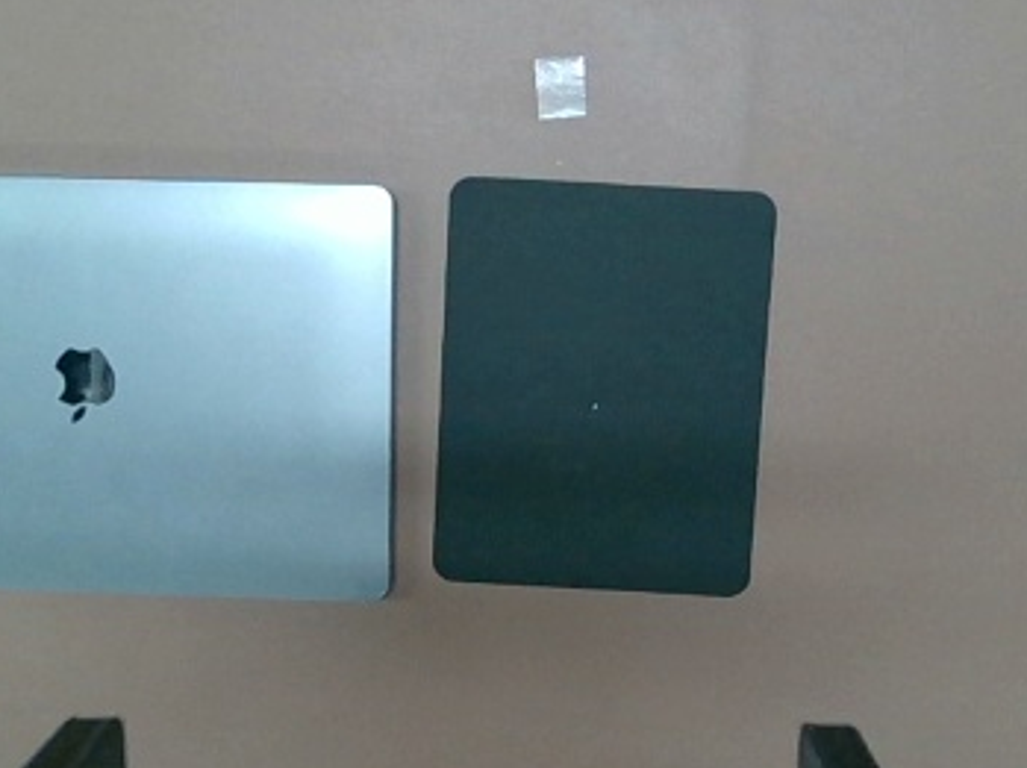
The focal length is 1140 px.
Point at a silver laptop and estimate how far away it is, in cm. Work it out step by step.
Location: (72, 381)
Edges: (86, 590), (95, 181)
Apparent size = sqrt((95 - 86)^2 + (590 - 181)^2) = 409 px
Real size ≈ 21.0 cm
Distance = focal length * real size / apparent size = 1140 * 21.0 / 409 = 58.5 cm
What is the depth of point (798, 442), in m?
0.579
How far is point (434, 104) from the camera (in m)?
0.569
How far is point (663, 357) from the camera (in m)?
0.576
